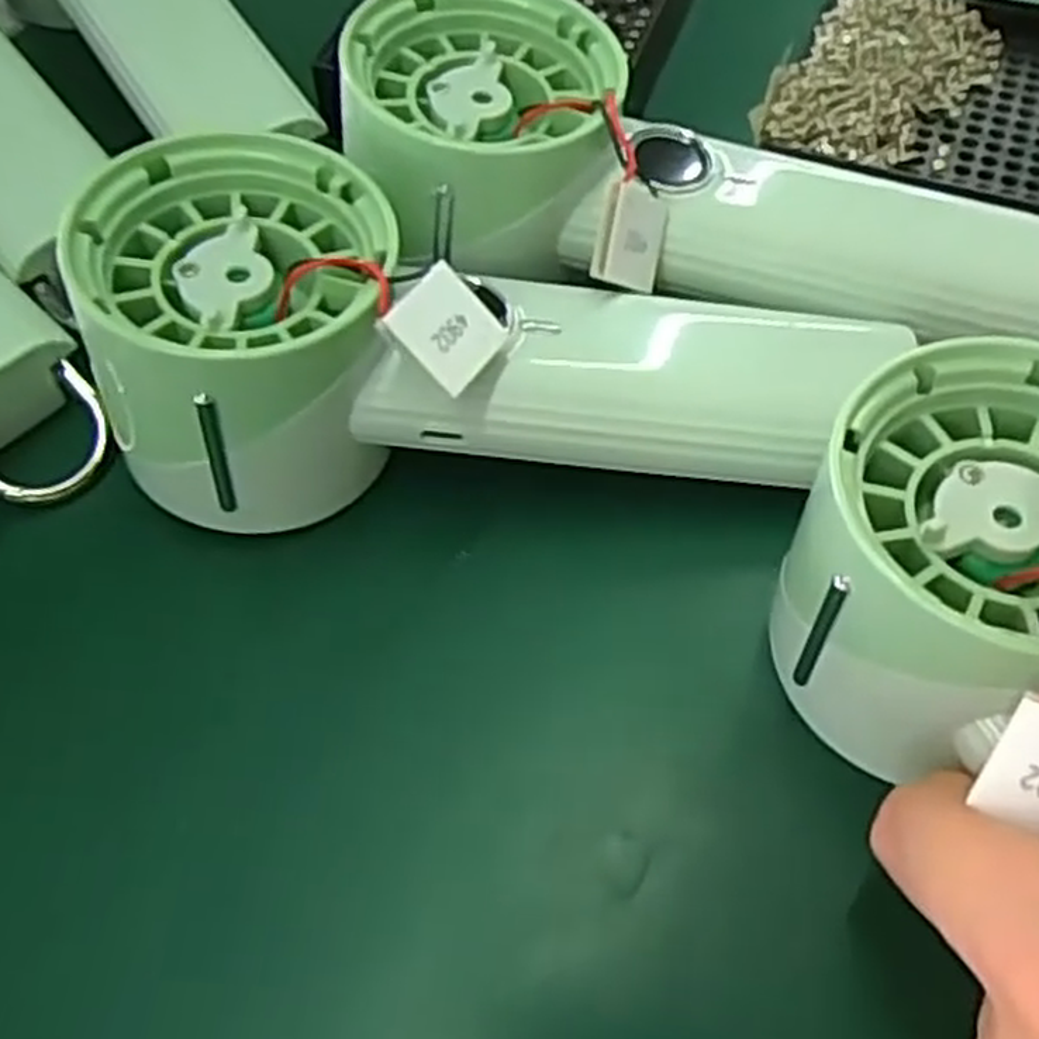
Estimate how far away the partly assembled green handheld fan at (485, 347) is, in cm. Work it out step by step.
Endpoints: (80, 331), (911, 331)
True span ≈ 18.2 cm
Span in the image = 911 - 80 = 831 px
Focal length ≈ 1050 px
Depth = focal length · true span / span in the image = 1050 · 18.2 / 831 = 23.0 cm
